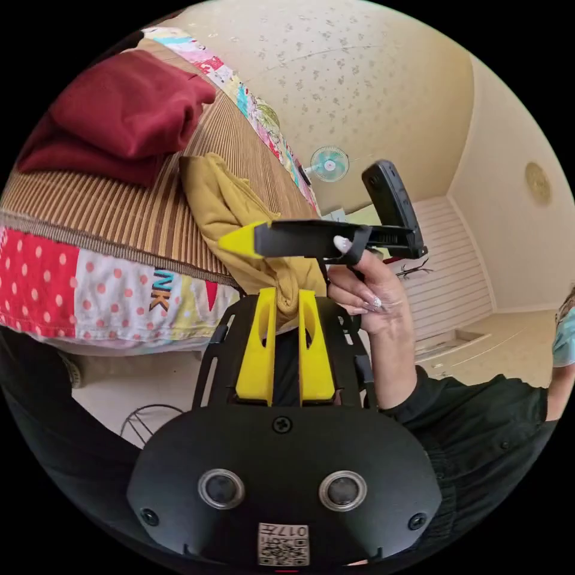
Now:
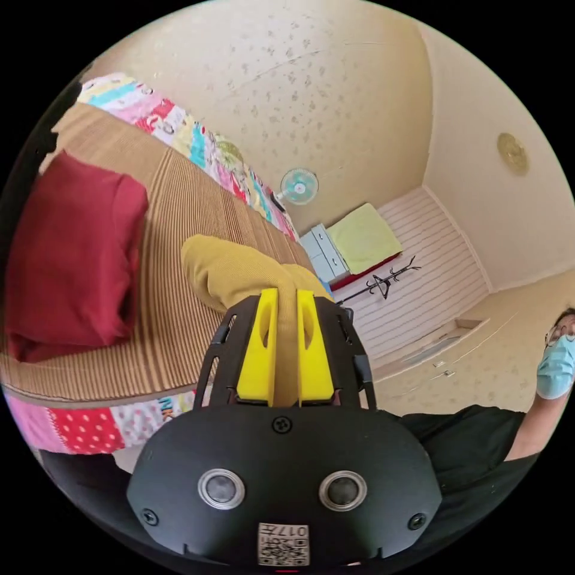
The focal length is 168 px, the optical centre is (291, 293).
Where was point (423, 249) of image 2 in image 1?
[437, 255]
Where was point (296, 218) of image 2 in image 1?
[319, 196]
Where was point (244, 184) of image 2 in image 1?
[278, 147]
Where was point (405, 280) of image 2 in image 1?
[415, 280]
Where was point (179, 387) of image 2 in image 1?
[187, 266]
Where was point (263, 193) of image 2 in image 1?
[293, 162]
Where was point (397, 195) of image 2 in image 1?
[421, 198]
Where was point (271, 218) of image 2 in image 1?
[298, 184]
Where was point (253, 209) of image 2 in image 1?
[284, 168]
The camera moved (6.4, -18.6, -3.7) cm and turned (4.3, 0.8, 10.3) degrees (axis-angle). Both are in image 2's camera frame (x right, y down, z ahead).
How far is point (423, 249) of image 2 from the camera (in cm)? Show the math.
Same point in image 1: (437, 255)
Lens distortion: too large to triangulate
Depth ≈ 255.2 cm
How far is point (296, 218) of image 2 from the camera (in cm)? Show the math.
Same point in image 1: (319, 196)
Lens distortion: too large to triangulate
Depth ≈ 273.6 cm
